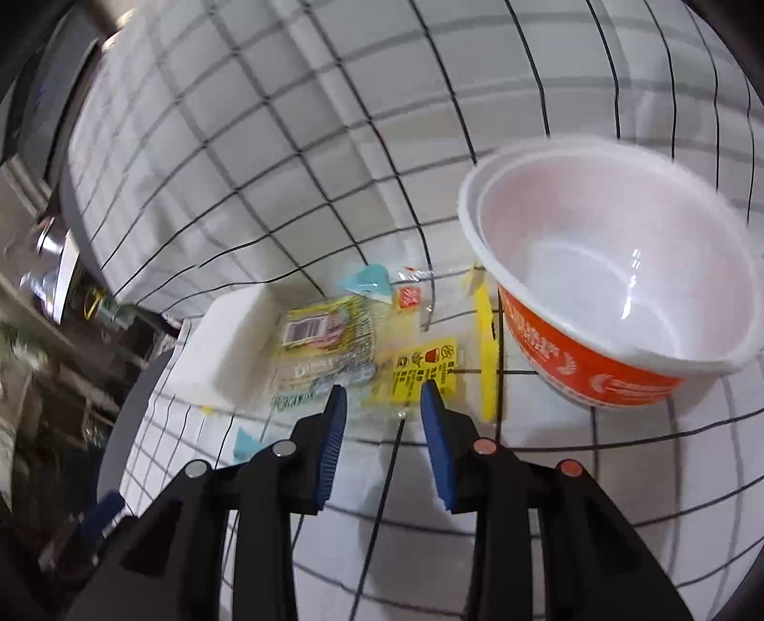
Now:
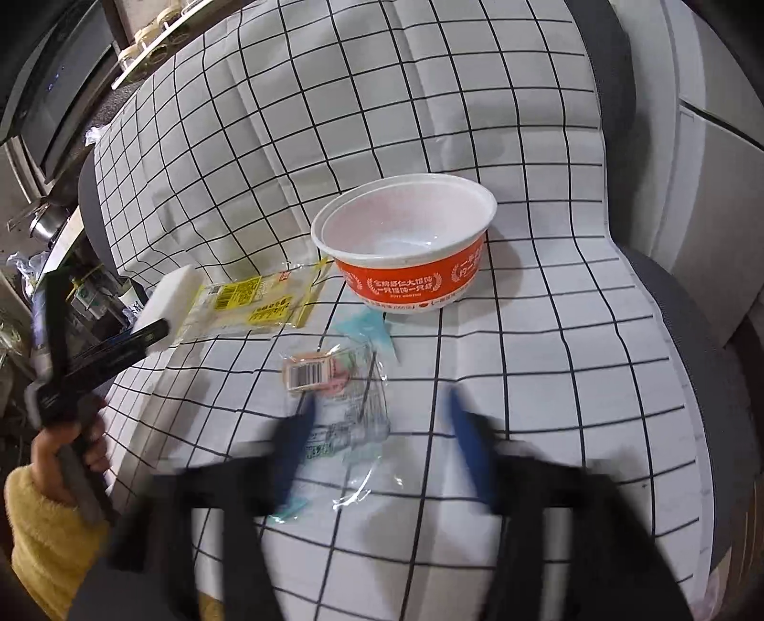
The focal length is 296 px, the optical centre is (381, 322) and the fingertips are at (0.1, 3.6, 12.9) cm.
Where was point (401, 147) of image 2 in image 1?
[585, 93]
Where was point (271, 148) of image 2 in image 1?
[335, 74]
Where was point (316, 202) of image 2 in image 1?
[428, 174]
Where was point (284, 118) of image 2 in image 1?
[361, 18]
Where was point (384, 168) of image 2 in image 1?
[551, 122]
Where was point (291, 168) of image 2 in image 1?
[378, 110]
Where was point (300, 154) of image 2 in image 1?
[397, 83]
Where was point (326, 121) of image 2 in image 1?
[449, 23]
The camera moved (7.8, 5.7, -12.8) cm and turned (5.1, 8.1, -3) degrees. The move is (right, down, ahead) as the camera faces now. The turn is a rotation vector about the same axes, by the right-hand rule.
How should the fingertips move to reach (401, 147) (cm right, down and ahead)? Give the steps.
In image 1: (585, 93)
Lens distortion: too large to triangulate
Estimated depth ≈ 24.1 cm
Right of the camera ≈ 1.9 cm
Down from the camera ≈ -16.3 cm
Offset = (right, down, depth) - fingertips = (1.9, -16.3, 24.1) - (0.1, 3.6, 12.9) = (1.8, -19.9, 11.2) cm
Would the fingertips close on that exact spot? no
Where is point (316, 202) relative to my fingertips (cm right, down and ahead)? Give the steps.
In image 1: (428, 174)
Lens distortion: too large to triangulate
Estimated depth ≈ 29.5 cm
Right of the camera ≈ -7.0 cm
Down from the camera ≈ -12.9 cm
Offset = (right, down, depth) - fingertips = (-7.0, -12.9, 29.5) - (0.1, 3.6, 12.9) = (-7.1, -16.5, 16.6) cm
Would the fingertips close on that exact spot? no
